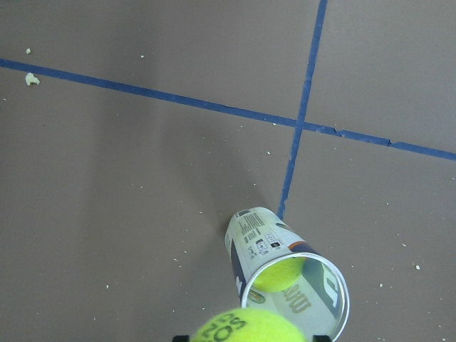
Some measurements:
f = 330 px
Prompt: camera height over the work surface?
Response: 42.8 centimeters

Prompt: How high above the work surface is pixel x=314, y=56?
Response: 0.0 centimeters

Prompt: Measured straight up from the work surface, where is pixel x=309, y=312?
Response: 16.4 centimeters

